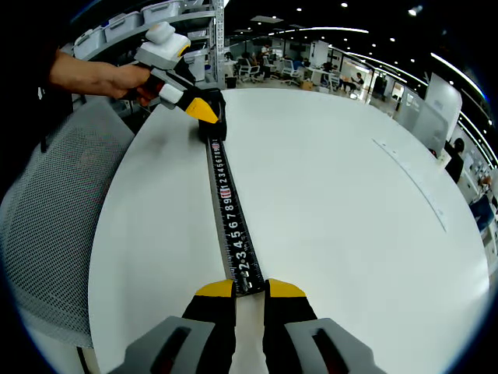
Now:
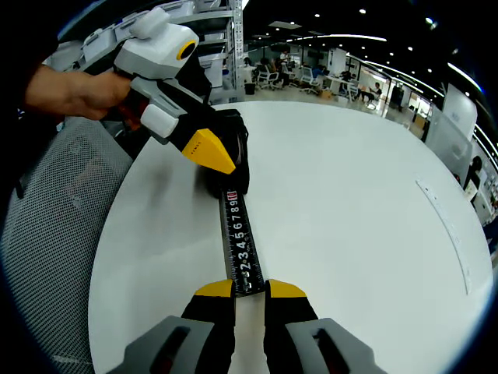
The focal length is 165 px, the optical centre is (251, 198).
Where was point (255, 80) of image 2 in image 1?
[236, 74]
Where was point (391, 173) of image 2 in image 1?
[347, 132]
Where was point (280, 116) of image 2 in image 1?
[255, 98]
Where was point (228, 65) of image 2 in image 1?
[210, 60]
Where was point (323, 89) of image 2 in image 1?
[304, 81]
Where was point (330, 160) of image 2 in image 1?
[291, 123]
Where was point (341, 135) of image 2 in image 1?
[305, 109]
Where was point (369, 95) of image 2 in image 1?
[351, 85]
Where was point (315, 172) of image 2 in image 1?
[278, 129]
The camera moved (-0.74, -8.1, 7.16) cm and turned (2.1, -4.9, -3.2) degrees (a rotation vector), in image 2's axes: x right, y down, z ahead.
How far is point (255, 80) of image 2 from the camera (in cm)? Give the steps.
Same point in image 1: (236, 74)
Lens distortion: too large to triangulate
Depth ~ 371.3 cm
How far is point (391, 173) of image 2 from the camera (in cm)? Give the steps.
Same point in image 1: (347, 132)
Lens distortion: too large to triangulate
Depth ~ 22.9 cm
